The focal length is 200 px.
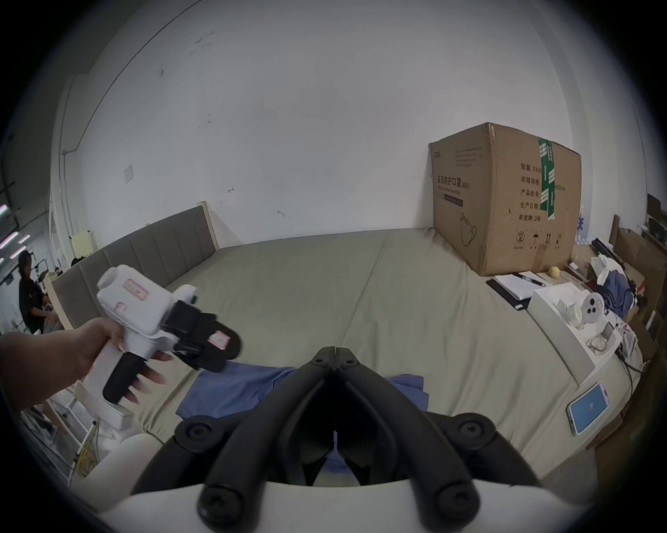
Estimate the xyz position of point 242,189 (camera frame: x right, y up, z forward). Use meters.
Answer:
(-0.599, 0.510, 1.151)

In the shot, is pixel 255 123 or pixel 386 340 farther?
pixel 255 123

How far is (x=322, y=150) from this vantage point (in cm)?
99.2

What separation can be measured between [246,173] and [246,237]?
447 millimetres

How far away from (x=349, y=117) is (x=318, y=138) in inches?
8.53

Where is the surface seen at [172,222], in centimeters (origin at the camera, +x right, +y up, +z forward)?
(-96.8, 26.9, 91.3)

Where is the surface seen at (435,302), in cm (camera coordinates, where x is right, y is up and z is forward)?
(27.0, -9.3, 47.5)

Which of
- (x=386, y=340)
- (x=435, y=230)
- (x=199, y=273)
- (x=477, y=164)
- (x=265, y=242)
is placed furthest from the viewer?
(x=265, y=242)

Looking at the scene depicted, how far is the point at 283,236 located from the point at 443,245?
949 millimetres

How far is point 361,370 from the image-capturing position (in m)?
0.081

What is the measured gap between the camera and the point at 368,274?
66.5 cm

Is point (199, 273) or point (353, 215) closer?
point (199, 273)

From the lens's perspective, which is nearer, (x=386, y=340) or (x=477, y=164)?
(x=386, y=340)

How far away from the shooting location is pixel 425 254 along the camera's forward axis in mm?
743

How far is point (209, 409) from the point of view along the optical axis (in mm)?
260

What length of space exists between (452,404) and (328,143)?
1.198 m

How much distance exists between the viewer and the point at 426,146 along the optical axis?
2.922 feet

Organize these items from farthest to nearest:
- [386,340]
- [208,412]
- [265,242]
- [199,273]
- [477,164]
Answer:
[265,242], [199,273], [477,164], [386,340], [208,412]

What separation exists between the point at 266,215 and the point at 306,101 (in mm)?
759

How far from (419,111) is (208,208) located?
153.1 cm

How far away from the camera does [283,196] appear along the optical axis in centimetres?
114.5

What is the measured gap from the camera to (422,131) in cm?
85.5

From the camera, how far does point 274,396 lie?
0.206 feet
